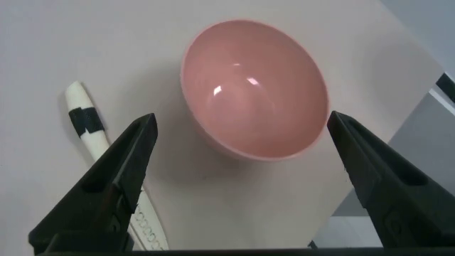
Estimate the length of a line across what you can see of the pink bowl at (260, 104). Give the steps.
Physical span ≈ 14.5 cm
Edges: (222, 23), (286, 157)
Span in the image = √((286 − 222)² + (157 − 23)²) = 148 px
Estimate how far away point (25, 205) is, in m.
0.187
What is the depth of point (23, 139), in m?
0.203
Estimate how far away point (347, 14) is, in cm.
44.1
